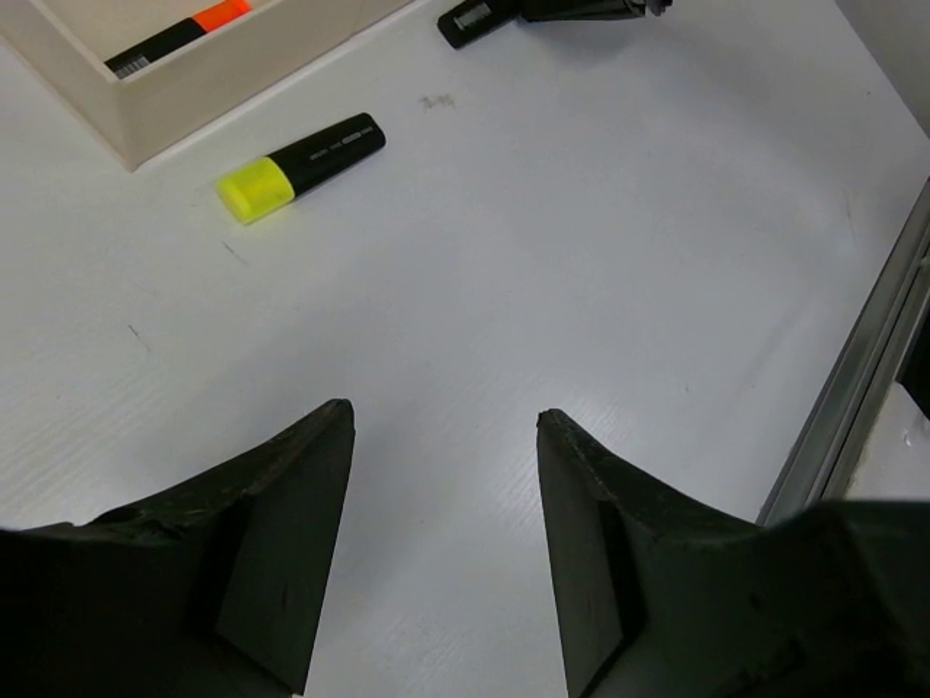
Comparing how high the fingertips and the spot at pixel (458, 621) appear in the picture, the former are higher.
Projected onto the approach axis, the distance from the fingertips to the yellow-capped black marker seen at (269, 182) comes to 18.3 cm.
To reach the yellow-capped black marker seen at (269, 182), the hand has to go left.
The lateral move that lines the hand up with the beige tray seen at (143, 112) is 14.3 cm left.
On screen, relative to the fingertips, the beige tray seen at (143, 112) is higher.
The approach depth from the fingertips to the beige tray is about 16.6 cm.
